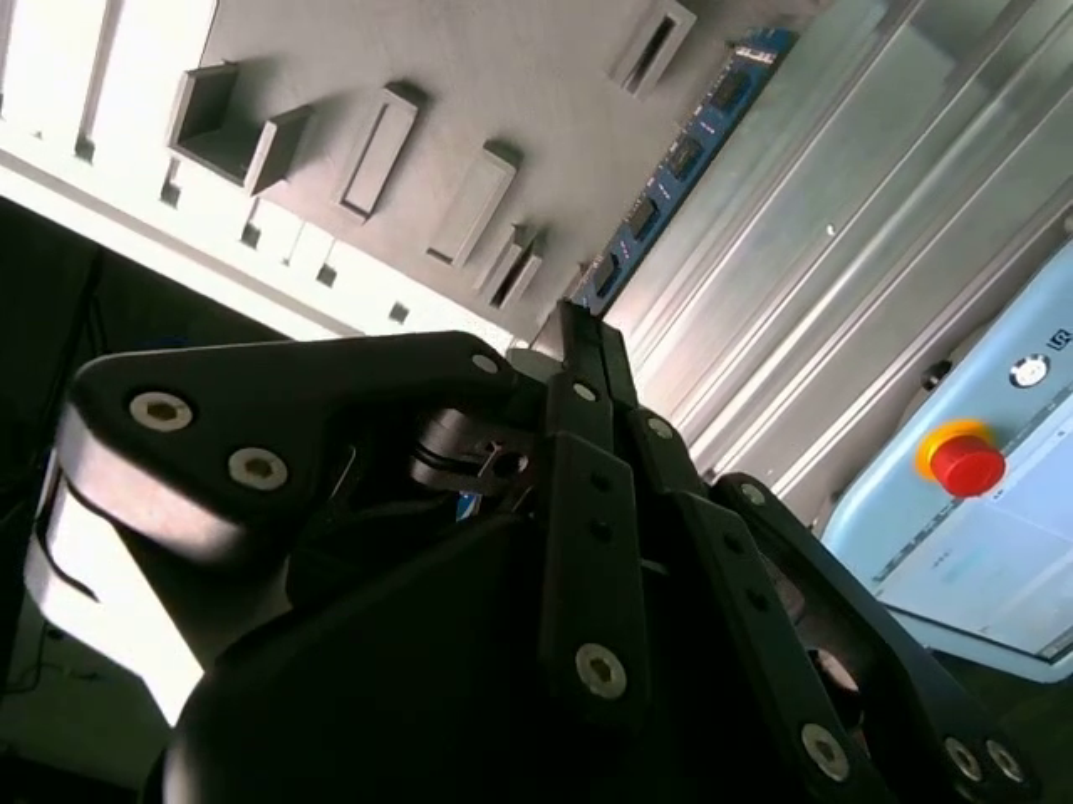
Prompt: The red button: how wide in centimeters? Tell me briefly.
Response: I'd say 3.0cm.

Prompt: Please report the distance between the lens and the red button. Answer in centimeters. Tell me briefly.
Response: Looks like 30.4cm.

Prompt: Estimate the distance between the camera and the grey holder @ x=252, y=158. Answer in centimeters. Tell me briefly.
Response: Roughly 25.9cm.

